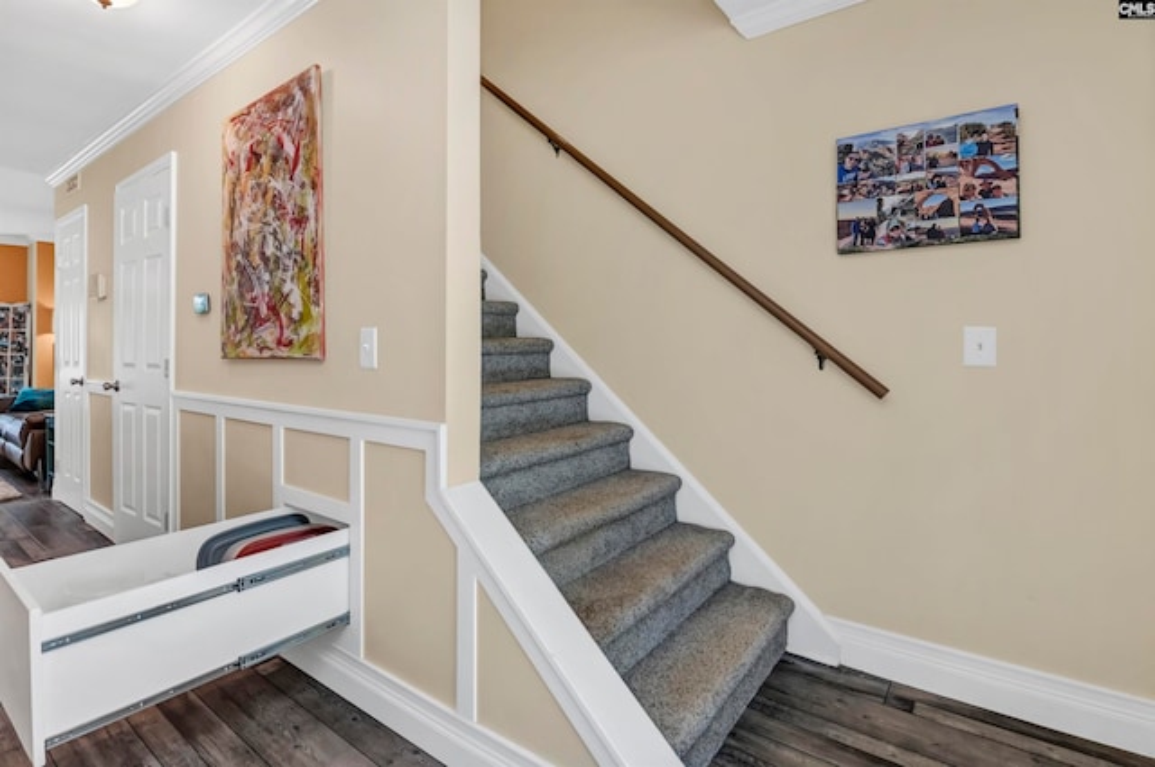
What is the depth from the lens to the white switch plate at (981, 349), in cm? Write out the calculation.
Edges: (979, 325), (979, 367)
Real size across the line of sight ≈ 12.9 cm
Size in the image = 367 - 325 = 42 px
Focal length ≈ 610 px
Distance = focal length * real size / size in the image = 610 * 12.9 / 42 = 187.4 cm
